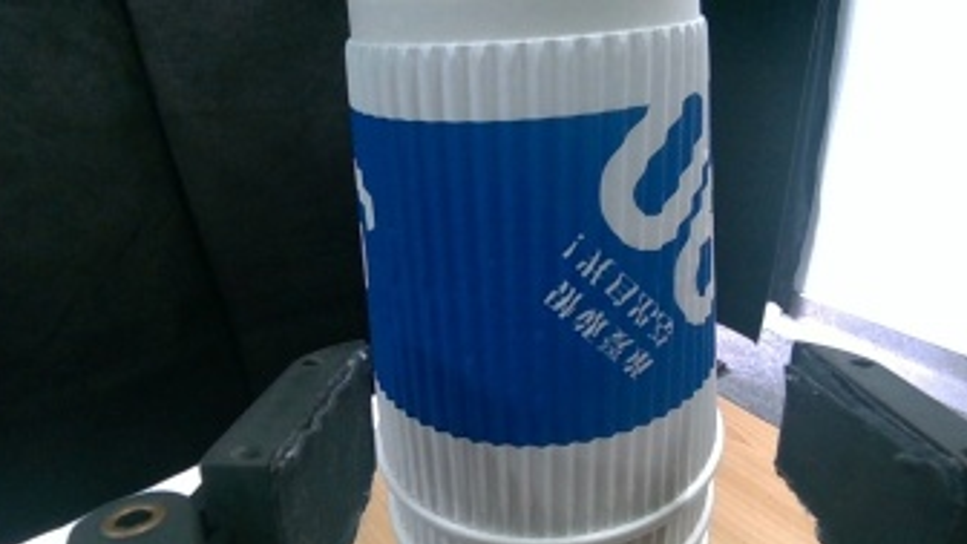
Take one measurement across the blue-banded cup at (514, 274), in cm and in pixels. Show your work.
True span ≈ 6.0 cm
Edges: (370, 283), (712, 262)
Apparent span = √((712 - 370)² + (283 - 262)²) = 343 px
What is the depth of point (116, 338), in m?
1.077
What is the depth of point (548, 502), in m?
0.111
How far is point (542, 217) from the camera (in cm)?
9.1
